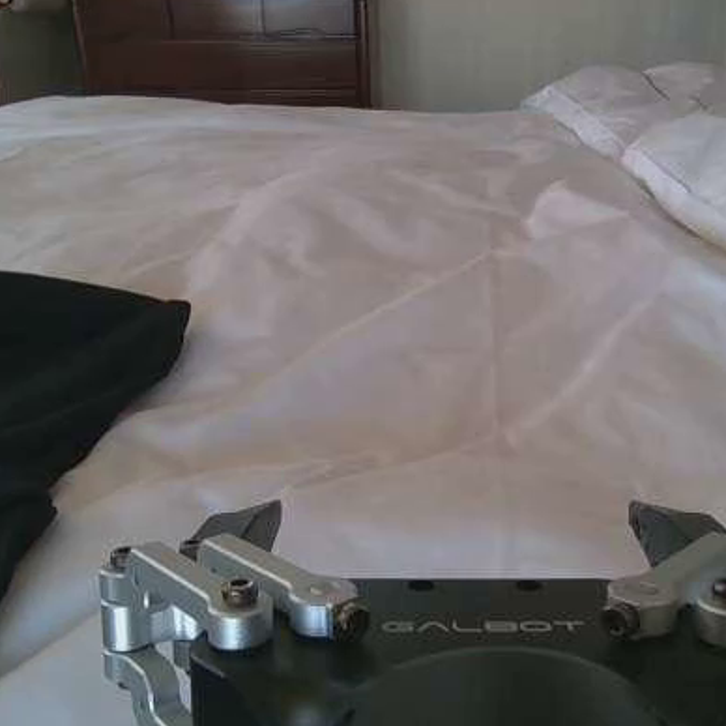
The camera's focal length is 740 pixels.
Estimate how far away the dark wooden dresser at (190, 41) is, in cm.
288.1
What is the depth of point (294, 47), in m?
2.804
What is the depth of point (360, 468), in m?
0.373
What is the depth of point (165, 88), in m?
2.880
